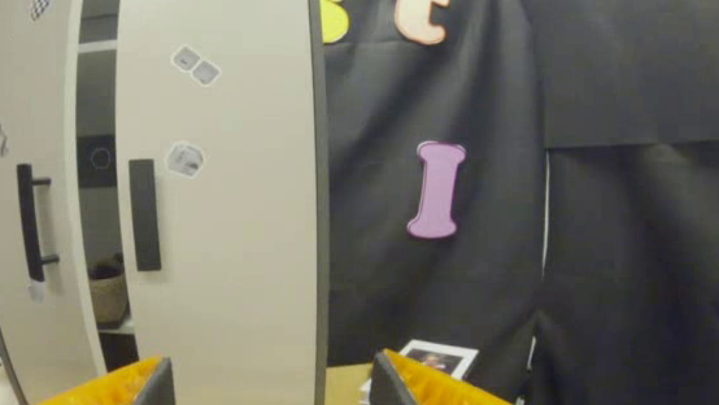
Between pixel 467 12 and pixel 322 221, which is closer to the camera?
pixel 322 221

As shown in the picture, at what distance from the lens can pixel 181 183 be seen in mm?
462

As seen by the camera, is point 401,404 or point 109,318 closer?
point 401,404

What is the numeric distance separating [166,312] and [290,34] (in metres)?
0.445

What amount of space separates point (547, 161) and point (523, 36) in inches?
17.55

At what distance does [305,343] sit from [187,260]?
222mm

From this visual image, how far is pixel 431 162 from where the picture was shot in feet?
3.737

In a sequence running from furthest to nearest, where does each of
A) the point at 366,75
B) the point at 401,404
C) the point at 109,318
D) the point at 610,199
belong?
1. the point at 366,75
2. the point at 610,199
3. the point at 109,318
4. the point at 401,404

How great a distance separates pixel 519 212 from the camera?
1185 mm

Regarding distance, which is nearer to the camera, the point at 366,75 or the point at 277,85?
the point at 277,85

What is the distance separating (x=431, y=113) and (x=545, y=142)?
37.6cm

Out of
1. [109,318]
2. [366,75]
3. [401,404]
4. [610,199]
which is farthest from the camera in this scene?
[366,75]

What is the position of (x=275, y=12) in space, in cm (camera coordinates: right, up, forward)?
(-9.9, 28.7, 48.9)

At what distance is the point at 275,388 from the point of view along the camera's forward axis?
1.819 feet

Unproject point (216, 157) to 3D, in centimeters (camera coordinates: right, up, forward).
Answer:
(-17.2, 6.2, 47.8)

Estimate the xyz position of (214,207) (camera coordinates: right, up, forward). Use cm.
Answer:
(-17.6, -0.7, 48.4)

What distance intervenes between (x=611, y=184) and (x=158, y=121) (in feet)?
3.423

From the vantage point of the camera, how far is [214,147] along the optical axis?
1.560 feet

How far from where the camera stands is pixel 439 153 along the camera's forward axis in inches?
44.91

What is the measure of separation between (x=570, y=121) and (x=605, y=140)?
0.146 meters

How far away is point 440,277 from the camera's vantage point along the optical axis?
116.8cm

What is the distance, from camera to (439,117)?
114.0 centimetres

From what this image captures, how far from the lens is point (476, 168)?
1.160 metres
